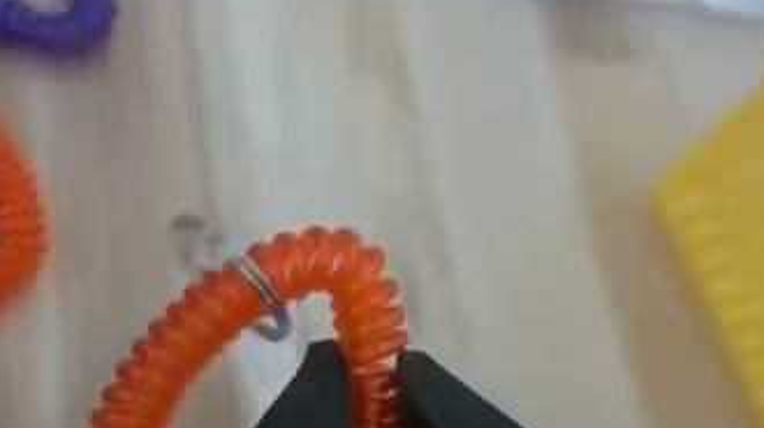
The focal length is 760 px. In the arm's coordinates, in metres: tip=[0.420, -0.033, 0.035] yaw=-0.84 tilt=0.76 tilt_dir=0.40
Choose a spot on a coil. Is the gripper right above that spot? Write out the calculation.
Coil: pixel (362, 327)
Where the gripper would land: (279, 419)
Gap right in the picture ≈ -0.003 m
Gap up in the picture ≈ 0.005 m
Picture right, in the arm's axes = (cos(yaw), sin(yaw)) = (cos(-0.84), sin(-0.84)) = (0.667, -0.745)
Picture up, in the arm's axes = (-sin(yaw), cos(yaw)) = (0.745, 0.667)
Move = gap right · picture right + gap up · picture up = -0.003 · (0.667, -0.745) + 0.005 · (0.745, 0.667) = (0.002, 0.006) m
Target = tip + move = (0.420, -0.033) + (0.002, 0.006) = (0.422, -0.027) m
Distance to move = √(0.002² + 0.006²) = 0.006 m
Lined up (within 0.02 m)? 0.006 < 0.02, so yes
